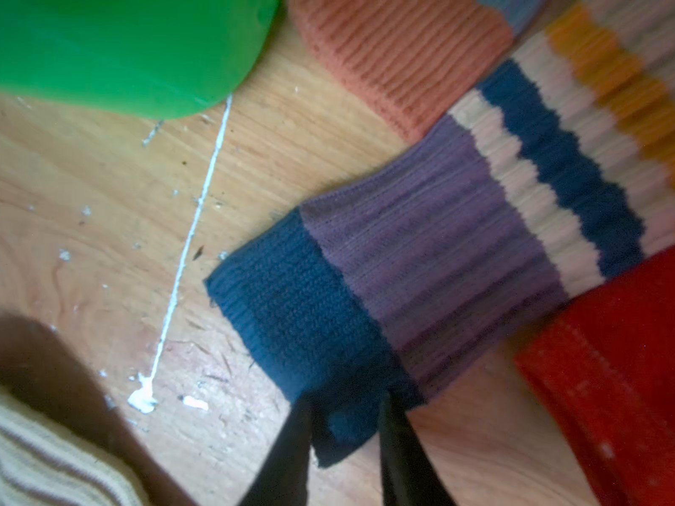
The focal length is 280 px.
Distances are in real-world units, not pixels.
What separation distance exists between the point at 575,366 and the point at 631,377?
0.01 metres

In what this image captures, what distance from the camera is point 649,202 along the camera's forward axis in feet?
0.25

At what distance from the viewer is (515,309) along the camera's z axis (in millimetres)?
85

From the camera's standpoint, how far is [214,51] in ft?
0.24

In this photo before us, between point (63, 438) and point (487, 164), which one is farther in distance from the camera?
point (63, 438)

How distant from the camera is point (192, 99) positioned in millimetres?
86

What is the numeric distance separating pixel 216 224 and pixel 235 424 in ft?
0.23

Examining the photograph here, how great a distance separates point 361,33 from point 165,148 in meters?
0.08

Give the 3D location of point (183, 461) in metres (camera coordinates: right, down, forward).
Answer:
(-0.060, 0.076, 0.114)

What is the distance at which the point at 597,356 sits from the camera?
7.3cm

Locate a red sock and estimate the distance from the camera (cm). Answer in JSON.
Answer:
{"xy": [652, 350], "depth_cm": 7.0}

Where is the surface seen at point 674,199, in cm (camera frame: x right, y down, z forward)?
(9.2, -1.3, 7.3)

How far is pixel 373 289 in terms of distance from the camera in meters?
0.09

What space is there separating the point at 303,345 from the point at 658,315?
9.7 centimetres

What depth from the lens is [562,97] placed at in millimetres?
79

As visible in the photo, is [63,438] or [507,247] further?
[63,438]

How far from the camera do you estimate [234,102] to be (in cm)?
10.1

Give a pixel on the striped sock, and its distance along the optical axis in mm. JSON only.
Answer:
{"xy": [432, 262], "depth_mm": 88}
